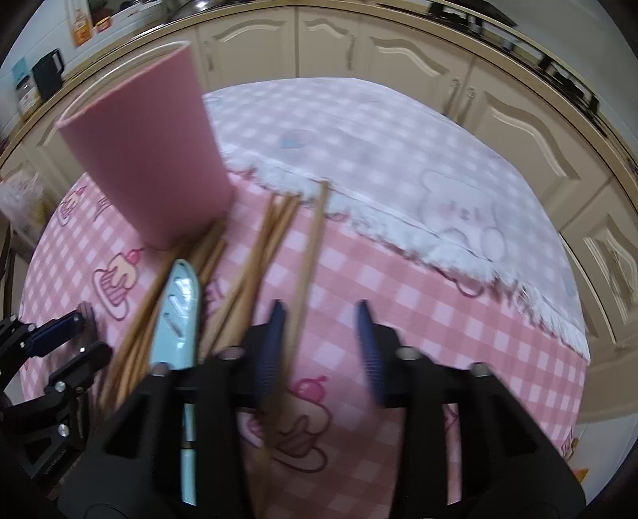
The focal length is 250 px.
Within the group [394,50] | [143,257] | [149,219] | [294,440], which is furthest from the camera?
[394,50]

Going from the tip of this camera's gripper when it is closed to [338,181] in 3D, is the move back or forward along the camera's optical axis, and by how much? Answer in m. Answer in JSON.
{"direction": "forward", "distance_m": 0.040}

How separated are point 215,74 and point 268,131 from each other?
0.926 m

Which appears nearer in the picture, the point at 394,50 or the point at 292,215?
the point at 292,215

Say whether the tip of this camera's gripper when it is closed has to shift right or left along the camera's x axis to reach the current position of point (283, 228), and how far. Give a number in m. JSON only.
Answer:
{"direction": "left", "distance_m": 0.024}

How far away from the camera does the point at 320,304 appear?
0.422ft

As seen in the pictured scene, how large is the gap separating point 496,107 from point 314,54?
77.3cm

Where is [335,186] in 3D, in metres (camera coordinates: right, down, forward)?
(0.010, -0.041, 0.166)

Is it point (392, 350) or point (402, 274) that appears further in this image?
point (402, 274)

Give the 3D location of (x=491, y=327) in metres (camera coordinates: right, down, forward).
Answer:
(0.105, 0.051, 0.121)

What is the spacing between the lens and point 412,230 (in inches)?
5.87

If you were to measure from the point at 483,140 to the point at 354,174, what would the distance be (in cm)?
52.9

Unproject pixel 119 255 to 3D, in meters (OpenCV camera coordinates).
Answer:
(-0.150, 0.007, 0.138)

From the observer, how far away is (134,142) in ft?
0.244

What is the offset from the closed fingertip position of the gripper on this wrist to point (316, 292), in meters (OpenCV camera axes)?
(-0.004, -0.011, 0.003)

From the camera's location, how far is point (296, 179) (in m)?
0.167

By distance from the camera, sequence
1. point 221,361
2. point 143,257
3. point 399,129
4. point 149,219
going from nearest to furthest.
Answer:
point 221,361 < point 149,219 < point 143,257 < point 399,129

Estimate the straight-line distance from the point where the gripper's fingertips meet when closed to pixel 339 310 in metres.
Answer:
0.009

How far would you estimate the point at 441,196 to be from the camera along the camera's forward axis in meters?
0.165

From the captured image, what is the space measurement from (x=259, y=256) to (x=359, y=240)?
6.0 cm

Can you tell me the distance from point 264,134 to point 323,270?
0.135m

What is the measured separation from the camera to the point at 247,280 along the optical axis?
0.429ft

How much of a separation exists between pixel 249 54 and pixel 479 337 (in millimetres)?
1163

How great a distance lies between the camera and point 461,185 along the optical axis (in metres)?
0.173

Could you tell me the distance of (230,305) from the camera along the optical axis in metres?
0.124

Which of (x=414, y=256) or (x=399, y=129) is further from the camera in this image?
(x=399, y=129)

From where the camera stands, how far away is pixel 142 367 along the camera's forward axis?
98 mm
